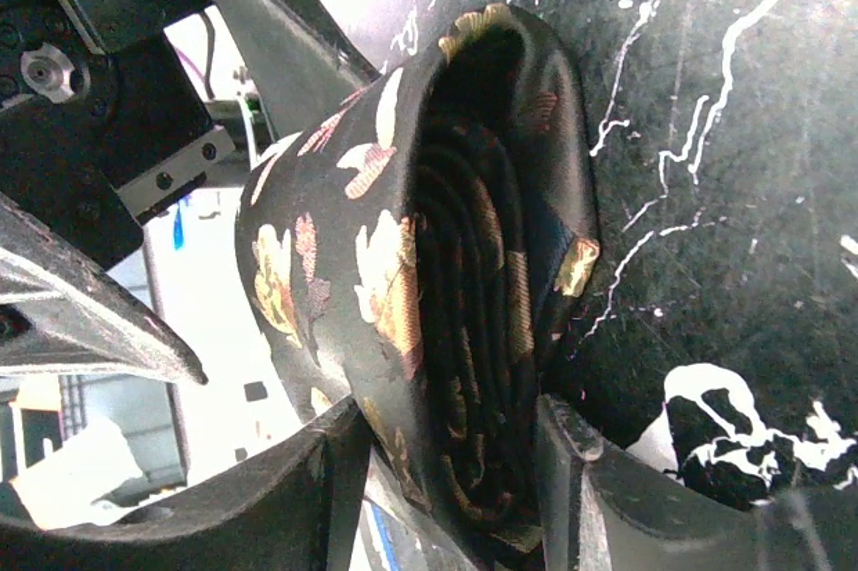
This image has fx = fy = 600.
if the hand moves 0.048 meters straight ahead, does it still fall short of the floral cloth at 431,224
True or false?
false

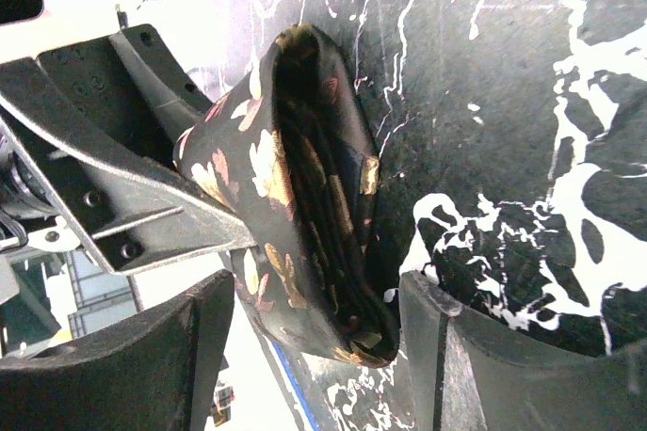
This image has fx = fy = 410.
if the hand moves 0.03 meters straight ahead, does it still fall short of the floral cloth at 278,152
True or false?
false

